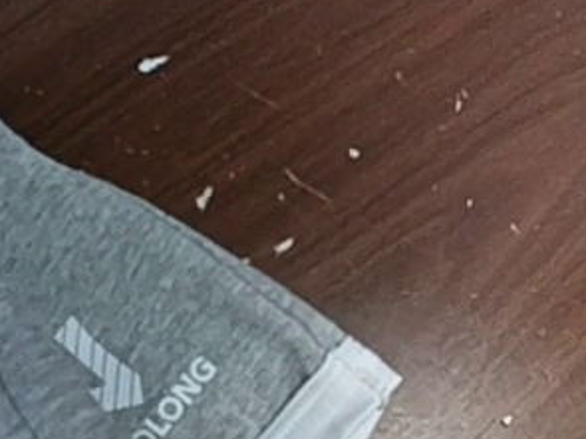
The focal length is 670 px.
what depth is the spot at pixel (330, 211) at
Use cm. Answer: 19
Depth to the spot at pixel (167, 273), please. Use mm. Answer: 176
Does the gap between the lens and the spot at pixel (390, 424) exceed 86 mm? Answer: yes
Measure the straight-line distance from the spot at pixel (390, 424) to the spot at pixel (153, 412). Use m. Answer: 0.07
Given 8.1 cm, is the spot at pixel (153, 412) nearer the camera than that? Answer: no
